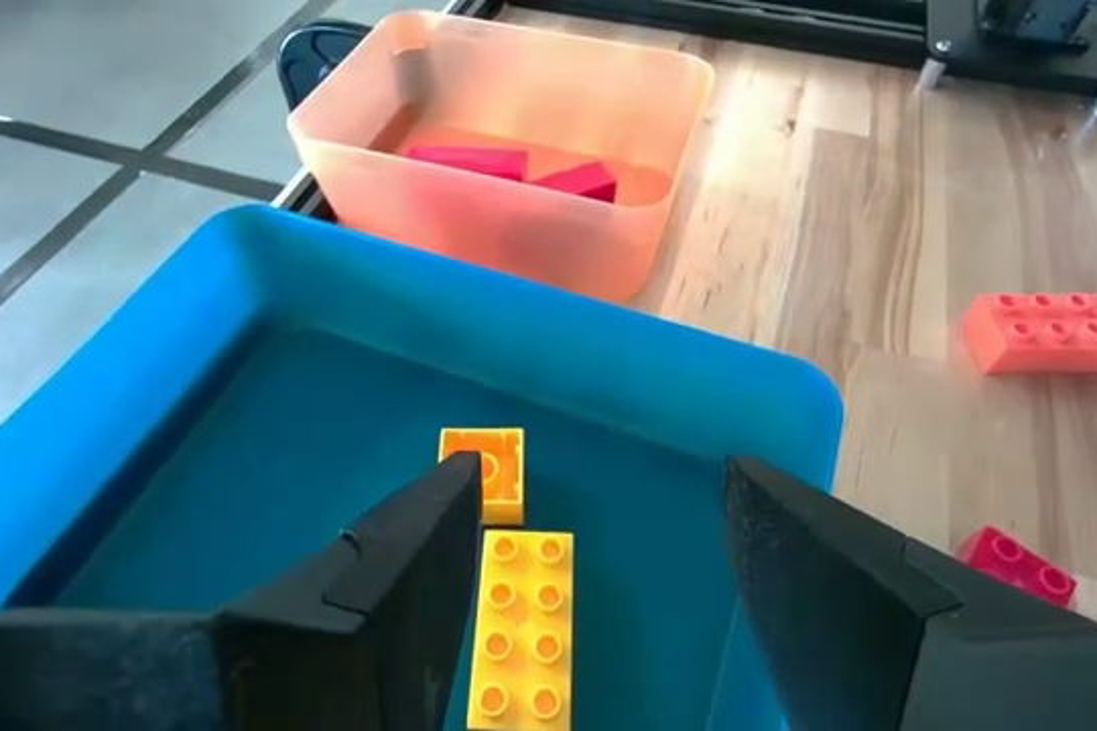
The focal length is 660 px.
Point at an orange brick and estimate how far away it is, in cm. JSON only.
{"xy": [1033, 334], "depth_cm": 28.3}
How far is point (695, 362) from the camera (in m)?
0.239
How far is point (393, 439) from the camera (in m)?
0.281
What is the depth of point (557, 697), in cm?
20.1
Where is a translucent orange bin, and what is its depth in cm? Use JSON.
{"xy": [464, 82], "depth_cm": 38.9}
